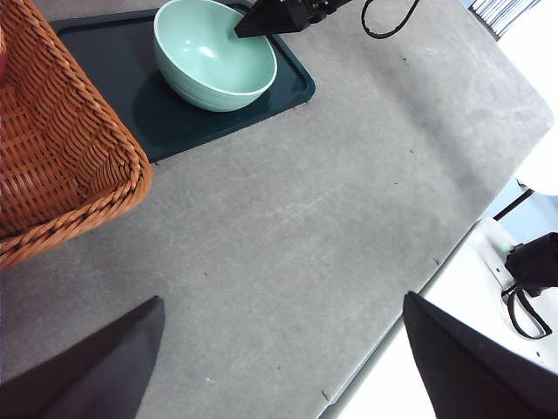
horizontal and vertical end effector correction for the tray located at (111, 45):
17.2 centimetres to the left and 8.5 centimetres up
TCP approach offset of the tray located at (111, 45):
31.7 centimetres
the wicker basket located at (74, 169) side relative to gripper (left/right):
Left
